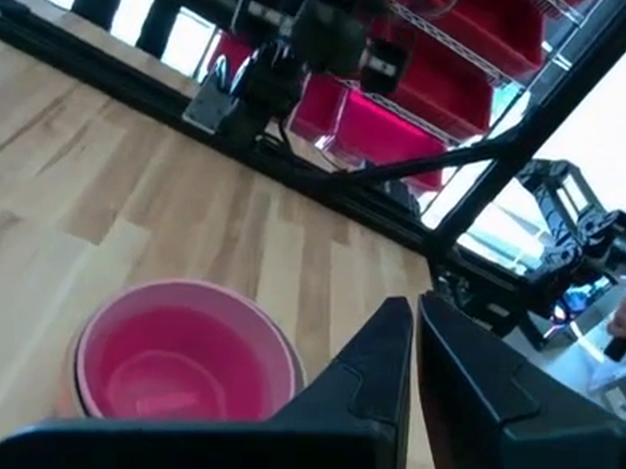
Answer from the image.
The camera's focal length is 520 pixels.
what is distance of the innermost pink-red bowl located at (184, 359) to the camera 42.8 cm.
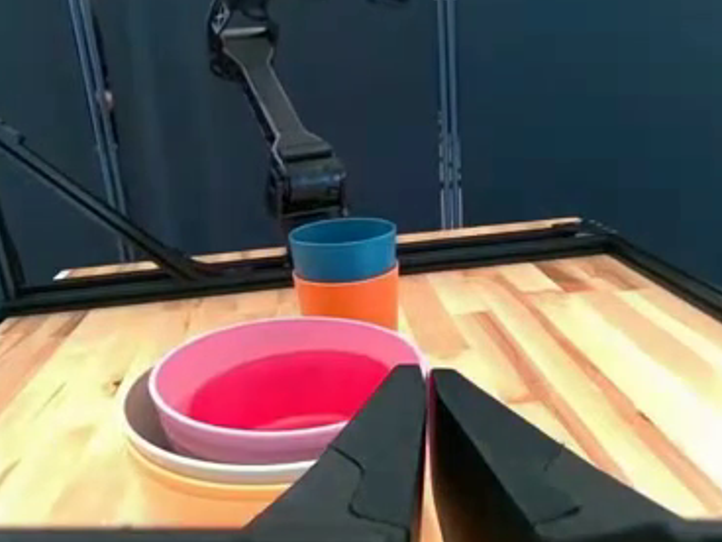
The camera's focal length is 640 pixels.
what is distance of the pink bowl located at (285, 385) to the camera 41.1 cm.
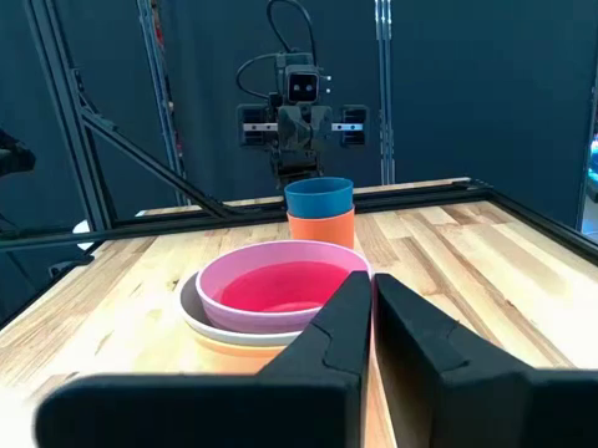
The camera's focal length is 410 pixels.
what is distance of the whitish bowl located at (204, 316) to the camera 32.0 cm.
